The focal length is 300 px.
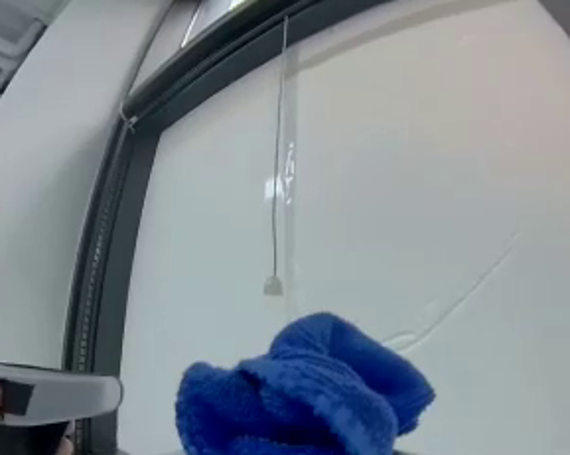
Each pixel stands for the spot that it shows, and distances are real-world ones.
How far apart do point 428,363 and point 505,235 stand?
0.437ft

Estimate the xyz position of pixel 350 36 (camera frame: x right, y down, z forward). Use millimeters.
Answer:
(101, -317, 467)

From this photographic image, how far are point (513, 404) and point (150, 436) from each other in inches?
19.60

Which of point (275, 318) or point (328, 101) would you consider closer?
point (275, 318)

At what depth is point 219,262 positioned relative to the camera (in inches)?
16.83

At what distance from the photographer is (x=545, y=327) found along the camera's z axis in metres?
0.180

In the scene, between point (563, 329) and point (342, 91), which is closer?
point (563, 329)

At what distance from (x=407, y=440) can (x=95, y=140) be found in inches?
33.64

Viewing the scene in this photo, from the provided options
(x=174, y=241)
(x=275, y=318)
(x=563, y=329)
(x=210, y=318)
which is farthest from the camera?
(x=174, y=241)

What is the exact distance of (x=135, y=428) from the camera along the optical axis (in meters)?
0.410

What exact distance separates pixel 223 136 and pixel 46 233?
16.22 inches

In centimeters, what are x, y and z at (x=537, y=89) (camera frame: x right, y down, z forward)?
(26.2, -16.4, 26.1)

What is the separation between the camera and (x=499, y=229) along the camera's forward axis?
23.4 cm

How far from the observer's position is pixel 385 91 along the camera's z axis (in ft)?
1.234

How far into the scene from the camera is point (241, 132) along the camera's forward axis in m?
0.522

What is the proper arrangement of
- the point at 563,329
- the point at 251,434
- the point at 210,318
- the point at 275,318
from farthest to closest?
the point at 210,318, the point at 275,318, the point at 563,329, the point at 251,434

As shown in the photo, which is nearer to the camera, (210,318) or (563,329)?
(563,329)

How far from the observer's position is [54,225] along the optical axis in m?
0.555

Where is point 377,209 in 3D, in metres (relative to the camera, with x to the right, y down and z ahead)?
(0.098, -0.021, 0.314)

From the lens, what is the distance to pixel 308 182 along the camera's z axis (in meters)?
0.387

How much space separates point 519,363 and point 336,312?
6.93 inches

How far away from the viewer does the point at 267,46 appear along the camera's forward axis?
53.0cm

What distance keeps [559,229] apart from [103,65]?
101.7cm
